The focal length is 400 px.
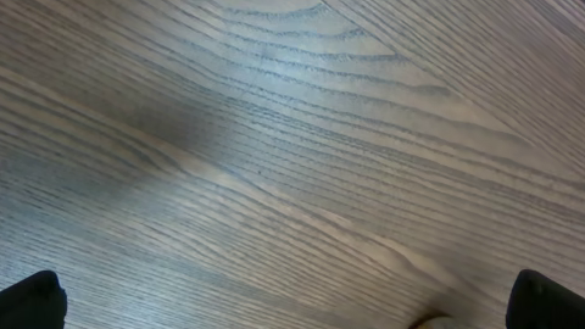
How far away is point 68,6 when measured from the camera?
0.670ft

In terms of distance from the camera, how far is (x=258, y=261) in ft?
0.933

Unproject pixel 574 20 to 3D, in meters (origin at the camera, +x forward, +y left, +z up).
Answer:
(0.318, -0.216, 0.111)

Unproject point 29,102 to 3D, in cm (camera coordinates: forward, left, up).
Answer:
(21.0, 14.8, 3.5)

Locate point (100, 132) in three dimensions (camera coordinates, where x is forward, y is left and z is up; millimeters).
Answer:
(227, 115, 19)

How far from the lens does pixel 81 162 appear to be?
227mm

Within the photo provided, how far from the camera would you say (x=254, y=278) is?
11.28 inches

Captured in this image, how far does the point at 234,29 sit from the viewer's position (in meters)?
0.236

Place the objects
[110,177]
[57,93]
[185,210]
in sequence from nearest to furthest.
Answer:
1. [57,93]
2. [110,177]
3. [185,210]

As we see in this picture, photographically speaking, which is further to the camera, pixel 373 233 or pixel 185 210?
pixel 373 233

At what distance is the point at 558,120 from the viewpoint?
0.340 metres

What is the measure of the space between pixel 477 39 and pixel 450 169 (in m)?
0.098

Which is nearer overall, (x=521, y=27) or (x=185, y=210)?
(x=185, y=210)

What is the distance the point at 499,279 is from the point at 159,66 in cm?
33.7

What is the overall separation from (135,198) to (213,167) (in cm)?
5.3

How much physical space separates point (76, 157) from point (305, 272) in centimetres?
17.8

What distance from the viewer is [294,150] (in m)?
0.270

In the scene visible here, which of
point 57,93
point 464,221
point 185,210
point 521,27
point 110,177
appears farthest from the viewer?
point 464,221

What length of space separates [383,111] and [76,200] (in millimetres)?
211

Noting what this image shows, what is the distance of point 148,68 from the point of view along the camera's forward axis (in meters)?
0.226

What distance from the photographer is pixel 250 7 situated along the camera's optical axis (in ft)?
0.775

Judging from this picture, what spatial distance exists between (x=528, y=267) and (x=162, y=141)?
1.113ft
